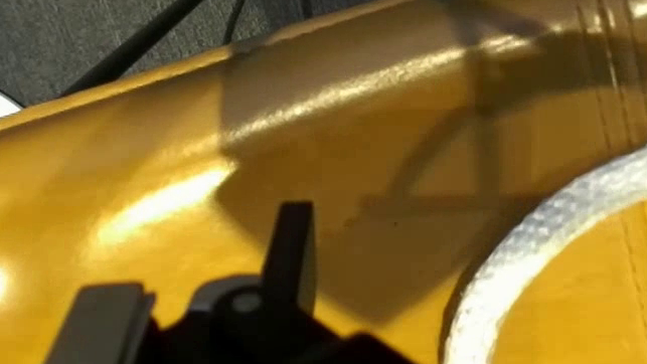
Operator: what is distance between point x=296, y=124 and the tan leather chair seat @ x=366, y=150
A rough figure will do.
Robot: 21 mm.
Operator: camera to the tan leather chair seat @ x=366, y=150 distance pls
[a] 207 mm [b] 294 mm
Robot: a
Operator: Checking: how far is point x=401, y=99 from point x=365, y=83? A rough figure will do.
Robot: 11 mm.
